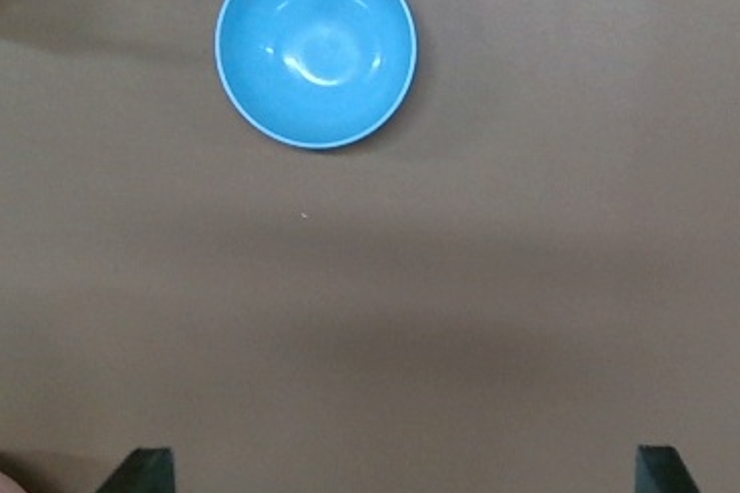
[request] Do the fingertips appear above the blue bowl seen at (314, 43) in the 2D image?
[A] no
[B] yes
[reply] A
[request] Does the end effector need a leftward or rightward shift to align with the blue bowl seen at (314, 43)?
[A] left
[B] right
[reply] A
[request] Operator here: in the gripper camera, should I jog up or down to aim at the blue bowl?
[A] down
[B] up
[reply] B
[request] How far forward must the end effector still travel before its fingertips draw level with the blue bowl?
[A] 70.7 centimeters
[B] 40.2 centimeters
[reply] B
